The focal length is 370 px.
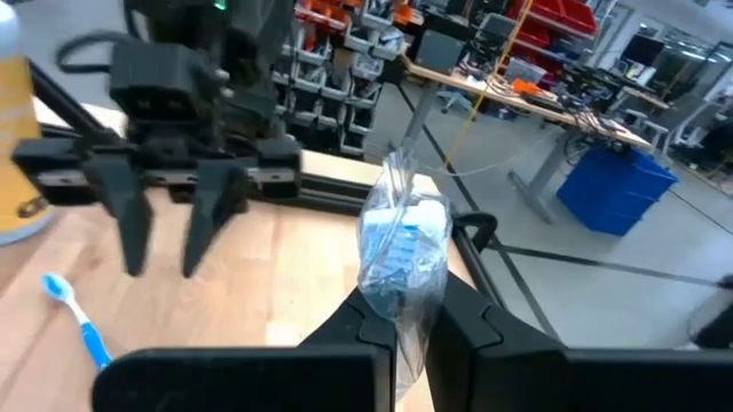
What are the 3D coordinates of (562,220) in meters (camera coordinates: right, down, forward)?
(1.510, 0.093, 2.859)

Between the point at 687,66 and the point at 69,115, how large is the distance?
5880mm

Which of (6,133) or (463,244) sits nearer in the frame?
(6,133)

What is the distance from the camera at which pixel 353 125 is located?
7.168ft

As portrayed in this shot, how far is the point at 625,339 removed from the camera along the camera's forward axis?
6.322 ft

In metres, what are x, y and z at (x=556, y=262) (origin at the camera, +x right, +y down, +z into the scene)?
(1.186, 0.343, 2.328)

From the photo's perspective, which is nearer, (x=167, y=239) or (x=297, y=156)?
(x=297, y=156)

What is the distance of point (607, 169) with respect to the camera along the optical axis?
2.788 m

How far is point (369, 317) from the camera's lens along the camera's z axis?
6.8 centimetres

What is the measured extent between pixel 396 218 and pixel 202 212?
19.0 centimetres

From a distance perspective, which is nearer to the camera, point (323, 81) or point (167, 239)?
point (167, 239)

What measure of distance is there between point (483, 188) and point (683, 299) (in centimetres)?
149.9

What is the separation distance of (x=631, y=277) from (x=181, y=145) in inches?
116.85

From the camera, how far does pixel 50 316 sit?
329 millimetres

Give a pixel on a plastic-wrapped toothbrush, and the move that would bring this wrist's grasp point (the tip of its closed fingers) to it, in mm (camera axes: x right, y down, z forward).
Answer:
(403, 247), offset (-3, -10, -25)

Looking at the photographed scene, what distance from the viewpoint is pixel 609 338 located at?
74.63 inches

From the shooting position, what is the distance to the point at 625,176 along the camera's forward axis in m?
2.650

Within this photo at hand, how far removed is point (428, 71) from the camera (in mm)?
2002
